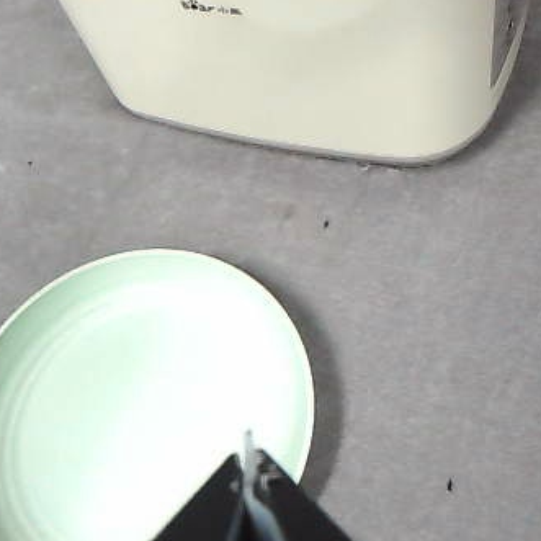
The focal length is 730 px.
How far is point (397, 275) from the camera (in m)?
0.406
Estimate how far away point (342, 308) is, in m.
0.407
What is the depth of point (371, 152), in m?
0.416
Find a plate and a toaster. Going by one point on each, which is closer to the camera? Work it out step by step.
Plate: pixel (129, 376), depth ≈ 41.3 cm
Toaster: pixel (365, 49), depth ≈ 34.3 cm
Depths: 34.3 < 41.3
Closer to the camera: toaster
